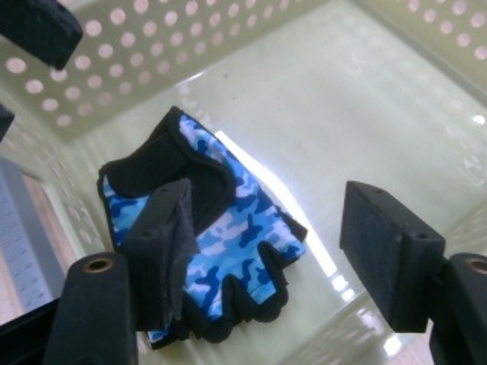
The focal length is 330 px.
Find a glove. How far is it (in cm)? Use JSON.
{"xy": [250, 236], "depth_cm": 17.4}
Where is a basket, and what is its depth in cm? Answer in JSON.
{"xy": [390, 95], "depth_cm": 23.4}
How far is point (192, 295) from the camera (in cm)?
16.5
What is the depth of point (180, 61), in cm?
23.5
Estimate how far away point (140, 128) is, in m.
0.23
